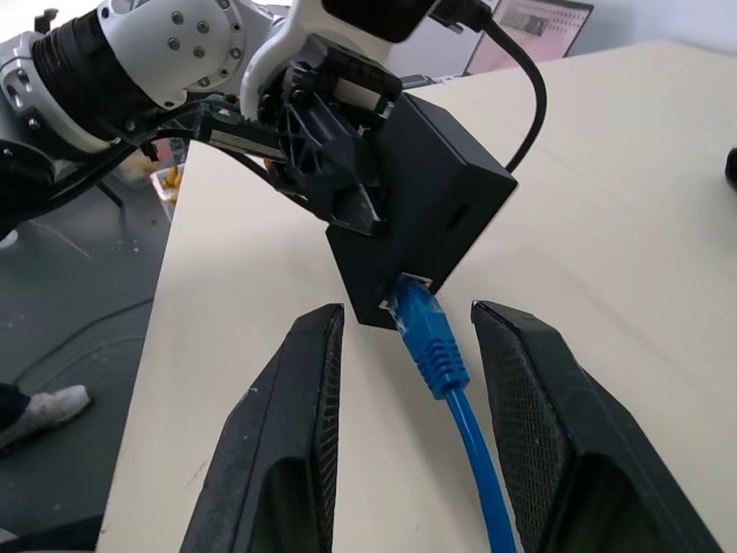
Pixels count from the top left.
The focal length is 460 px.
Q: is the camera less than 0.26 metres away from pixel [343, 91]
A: Yes.
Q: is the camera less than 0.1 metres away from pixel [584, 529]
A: Yes.
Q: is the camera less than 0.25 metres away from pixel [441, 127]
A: Yes.
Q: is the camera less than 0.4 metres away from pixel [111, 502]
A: Yes.
